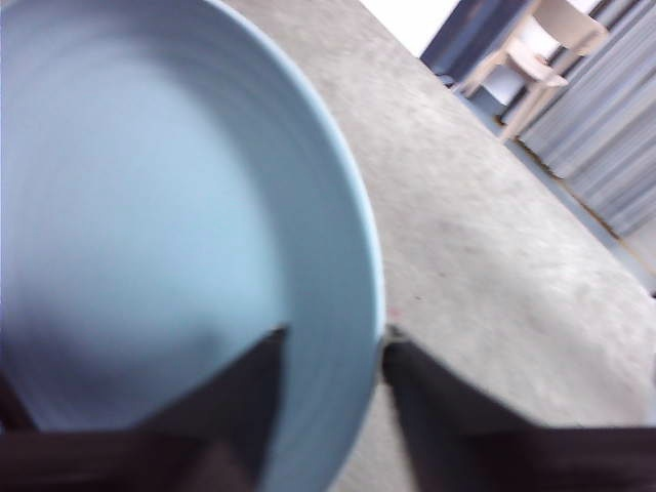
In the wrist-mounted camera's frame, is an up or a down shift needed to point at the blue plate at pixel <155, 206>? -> up
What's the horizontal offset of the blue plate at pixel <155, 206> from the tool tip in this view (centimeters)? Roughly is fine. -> left 7
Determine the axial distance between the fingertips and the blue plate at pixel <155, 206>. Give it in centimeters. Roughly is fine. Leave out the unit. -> 5
